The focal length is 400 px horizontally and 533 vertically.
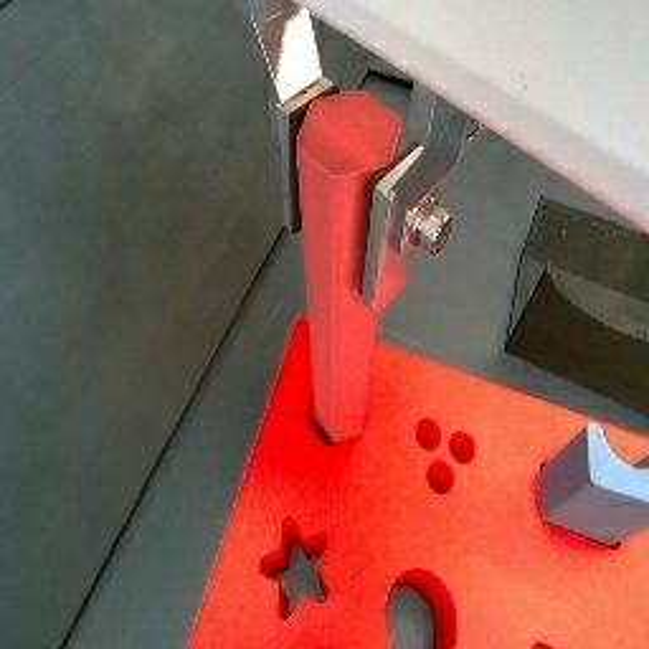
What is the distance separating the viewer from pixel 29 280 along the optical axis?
23.7 centimetres

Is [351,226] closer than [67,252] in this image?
Yes

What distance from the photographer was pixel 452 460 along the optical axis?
0.231 m

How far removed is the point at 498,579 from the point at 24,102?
34.2 cm

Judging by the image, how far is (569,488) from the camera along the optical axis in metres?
0.192

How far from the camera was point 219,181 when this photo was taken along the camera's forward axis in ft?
1.075

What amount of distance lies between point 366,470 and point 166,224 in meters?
0.196

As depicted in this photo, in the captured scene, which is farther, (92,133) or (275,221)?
(275,221)

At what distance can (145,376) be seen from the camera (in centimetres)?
27.9

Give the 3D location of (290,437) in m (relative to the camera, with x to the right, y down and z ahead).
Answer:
(-0.016, 0.050, 0.239)

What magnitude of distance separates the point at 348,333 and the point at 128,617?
0.205m

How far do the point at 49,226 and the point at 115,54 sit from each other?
107 mm

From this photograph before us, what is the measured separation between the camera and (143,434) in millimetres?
275

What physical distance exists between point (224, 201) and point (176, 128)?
55 millimetres

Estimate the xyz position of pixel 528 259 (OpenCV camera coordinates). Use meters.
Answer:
(0.186, -0.044, 0.346)

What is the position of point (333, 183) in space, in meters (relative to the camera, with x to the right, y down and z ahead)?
(0.005, -0.031, 0.114)

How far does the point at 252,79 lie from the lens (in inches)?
13.99

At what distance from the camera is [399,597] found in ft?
0.790

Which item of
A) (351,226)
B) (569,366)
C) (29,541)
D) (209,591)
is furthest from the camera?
(569,366)

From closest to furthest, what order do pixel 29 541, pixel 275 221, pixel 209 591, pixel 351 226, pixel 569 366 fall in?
pixel 351 226, pixel 209 591, pixel 29 541, pixel 569 366, pixel 275 221

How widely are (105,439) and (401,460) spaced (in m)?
0.191

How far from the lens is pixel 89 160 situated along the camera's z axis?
264mm
